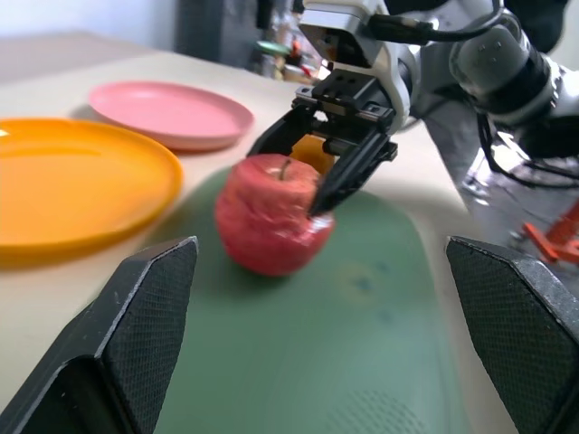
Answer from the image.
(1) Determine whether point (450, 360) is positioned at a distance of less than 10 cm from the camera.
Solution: No
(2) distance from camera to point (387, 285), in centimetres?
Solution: 27 cm
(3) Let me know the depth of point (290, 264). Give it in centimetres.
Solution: 24 cm
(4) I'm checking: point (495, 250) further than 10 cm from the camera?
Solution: No
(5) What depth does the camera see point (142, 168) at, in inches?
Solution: 13 in
